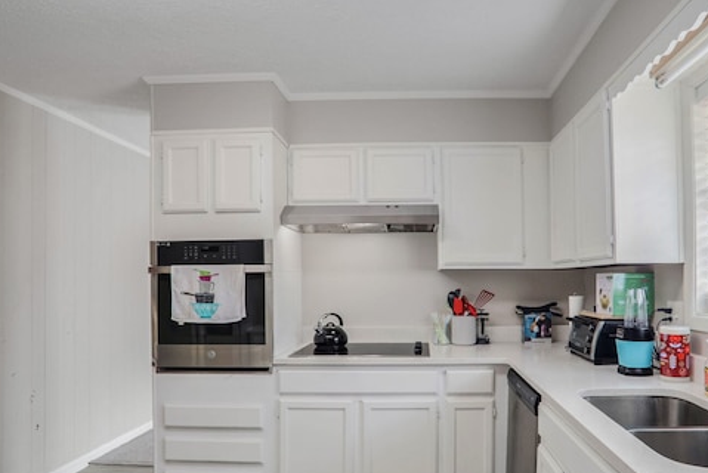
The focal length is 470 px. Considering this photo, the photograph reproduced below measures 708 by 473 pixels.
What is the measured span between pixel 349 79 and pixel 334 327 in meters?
1.49

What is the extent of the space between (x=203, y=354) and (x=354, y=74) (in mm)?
1808

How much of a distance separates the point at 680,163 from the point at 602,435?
1.37 m

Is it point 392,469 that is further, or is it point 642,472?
point 392,469

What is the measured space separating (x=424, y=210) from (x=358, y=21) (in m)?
1.07

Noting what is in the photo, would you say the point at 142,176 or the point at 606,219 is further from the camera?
the point at 142,176

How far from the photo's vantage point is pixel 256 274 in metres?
2.63

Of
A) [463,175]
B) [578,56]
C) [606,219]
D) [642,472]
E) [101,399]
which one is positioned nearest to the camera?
[642,472]

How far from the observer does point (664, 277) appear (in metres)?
2.05

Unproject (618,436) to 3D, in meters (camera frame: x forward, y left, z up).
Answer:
(1.15, -0.71, -0.53)

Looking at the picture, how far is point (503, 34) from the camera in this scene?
227 cm

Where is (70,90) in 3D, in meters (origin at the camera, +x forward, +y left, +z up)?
(3.08, 1.71, 0.87)

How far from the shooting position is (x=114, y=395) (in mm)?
3749

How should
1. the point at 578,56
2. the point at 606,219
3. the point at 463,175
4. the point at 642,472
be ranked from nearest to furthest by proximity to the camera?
the point at 642,472 < the point at 606,219 < the point at 578,56 < the point at 463,175

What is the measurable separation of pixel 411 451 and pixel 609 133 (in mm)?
1862

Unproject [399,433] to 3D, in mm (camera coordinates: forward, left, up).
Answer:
(2447, -251, -1070)

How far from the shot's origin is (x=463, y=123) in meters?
2.97

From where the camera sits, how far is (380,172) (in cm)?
297

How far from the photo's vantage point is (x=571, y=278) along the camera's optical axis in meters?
2.99

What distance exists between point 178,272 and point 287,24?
1.41 meters

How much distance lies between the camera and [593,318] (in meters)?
2.22

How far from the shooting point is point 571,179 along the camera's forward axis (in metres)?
2.46

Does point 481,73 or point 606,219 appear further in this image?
point 481,73
